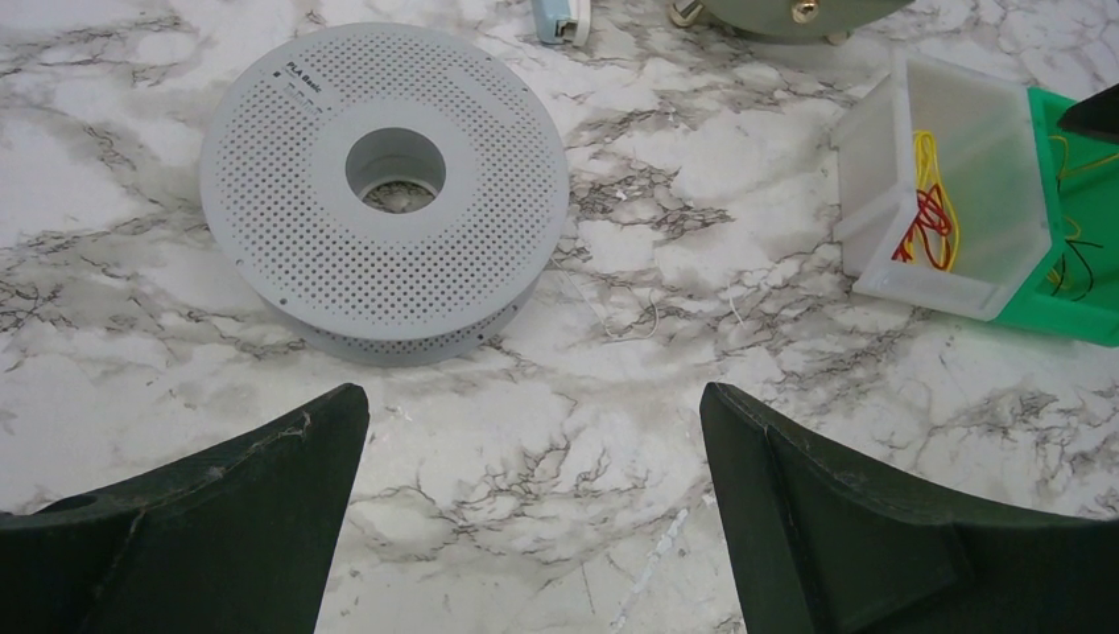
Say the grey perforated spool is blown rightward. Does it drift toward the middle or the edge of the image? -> the middle
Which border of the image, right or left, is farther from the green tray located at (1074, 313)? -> left
